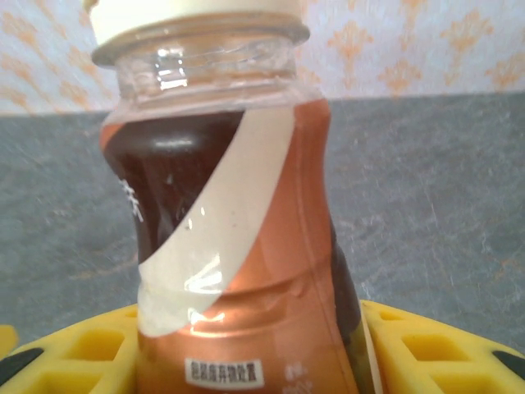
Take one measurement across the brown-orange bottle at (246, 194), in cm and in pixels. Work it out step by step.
True span ≈ 3.6 cm
Opposite edges: (132, 212), (323, 182)
Span in the image = √((323 - 132)² + (212 - 182)²) = 193 px
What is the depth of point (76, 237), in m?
0.467
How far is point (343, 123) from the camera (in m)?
0.485
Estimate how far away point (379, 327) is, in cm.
7.3
